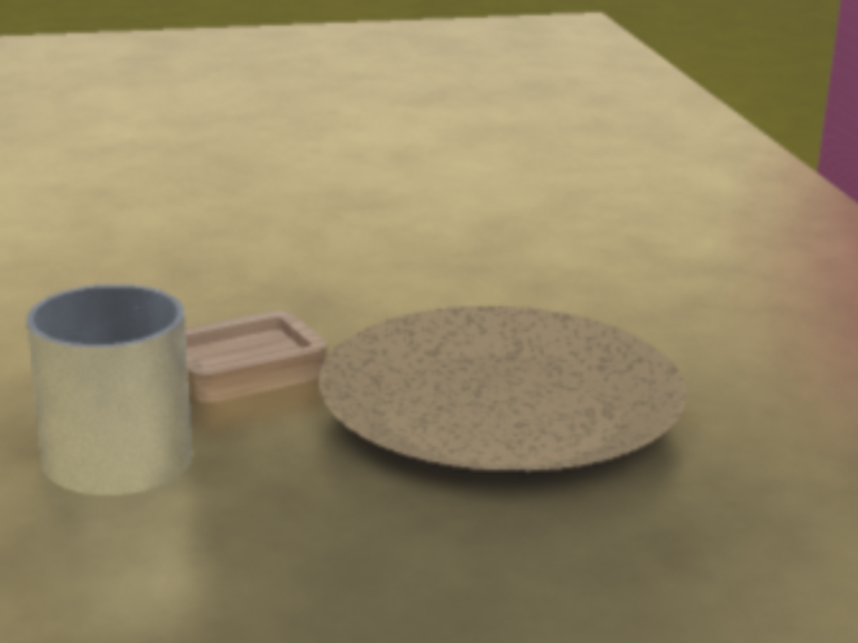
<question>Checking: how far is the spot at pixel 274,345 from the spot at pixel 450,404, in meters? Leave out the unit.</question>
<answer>0.112</answer>
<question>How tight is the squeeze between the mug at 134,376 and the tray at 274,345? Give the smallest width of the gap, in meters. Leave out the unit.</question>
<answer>0.012</answer>
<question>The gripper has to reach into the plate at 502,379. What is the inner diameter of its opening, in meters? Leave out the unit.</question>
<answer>0.189</answer>
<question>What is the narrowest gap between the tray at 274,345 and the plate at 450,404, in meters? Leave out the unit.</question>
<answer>0.008</answer>
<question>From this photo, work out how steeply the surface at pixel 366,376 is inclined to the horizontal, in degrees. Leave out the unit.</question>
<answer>27</answer>
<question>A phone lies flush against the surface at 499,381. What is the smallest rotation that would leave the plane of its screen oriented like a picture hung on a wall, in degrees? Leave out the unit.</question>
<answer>90</answer>
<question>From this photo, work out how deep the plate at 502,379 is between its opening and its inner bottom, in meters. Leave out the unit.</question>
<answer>0.016</answer>
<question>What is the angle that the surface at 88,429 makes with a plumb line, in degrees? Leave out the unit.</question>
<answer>0</answer>
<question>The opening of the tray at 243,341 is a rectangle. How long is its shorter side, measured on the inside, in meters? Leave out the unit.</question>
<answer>0.045</answer>
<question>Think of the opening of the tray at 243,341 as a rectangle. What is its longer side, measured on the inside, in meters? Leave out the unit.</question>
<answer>0.063</answer>
